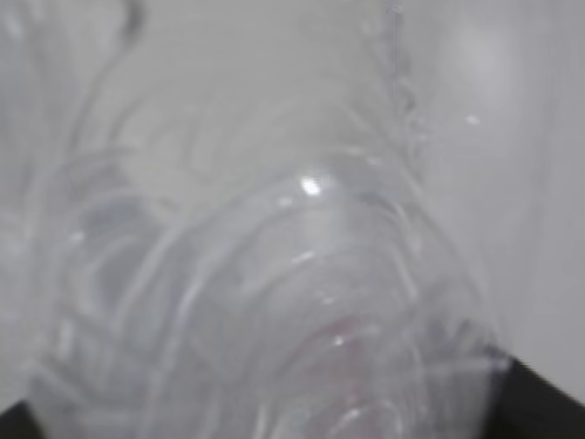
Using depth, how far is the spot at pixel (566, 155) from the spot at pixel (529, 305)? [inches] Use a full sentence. The 3D distance between the spot at pixel (566, 155) and the spot at pixel (529, 305) comes to 3.3 inches.
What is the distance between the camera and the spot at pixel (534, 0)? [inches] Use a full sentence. The range from the camera to the spot at pixel (534, 0) is 11.9 inches.
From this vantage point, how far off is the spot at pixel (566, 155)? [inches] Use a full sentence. The spot at pixel (566, 155) sits 11.8 inches from the camera.
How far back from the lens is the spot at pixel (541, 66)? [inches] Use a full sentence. The spot at pixel (541, 66) has a depth from the camera of 11.9 inches.
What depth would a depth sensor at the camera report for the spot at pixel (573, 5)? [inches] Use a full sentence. The z-distance from the camera to the spot at pixel (573, 5) is 11.5 inches.
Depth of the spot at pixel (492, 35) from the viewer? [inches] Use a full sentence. The spot at pixel (492, 35) has a depth from the camera of 12.4 inches.
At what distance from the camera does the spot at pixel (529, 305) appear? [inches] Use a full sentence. The scene depth at the spot at pixel (529, 305) is 12.4 inches.
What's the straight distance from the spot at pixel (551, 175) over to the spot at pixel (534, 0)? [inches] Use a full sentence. The Euclidean distance from the spot at pixel (551, 175) to the spot at pixel (534, 0) measures 3.7 inches.
